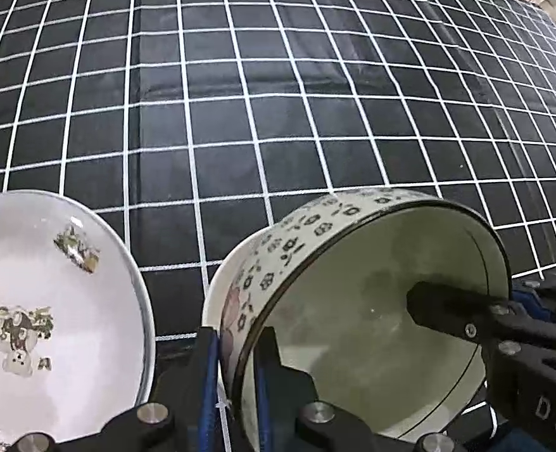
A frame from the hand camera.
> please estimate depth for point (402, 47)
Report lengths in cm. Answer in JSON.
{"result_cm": 37.9}
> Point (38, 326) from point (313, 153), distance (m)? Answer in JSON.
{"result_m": 0.231}
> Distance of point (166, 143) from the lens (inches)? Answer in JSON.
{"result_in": 11.0}
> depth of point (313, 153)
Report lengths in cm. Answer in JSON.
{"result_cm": 29.9}
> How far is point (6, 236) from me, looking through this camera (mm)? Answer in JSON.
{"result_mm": 198}
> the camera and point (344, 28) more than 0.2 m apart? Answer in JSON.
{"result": true}
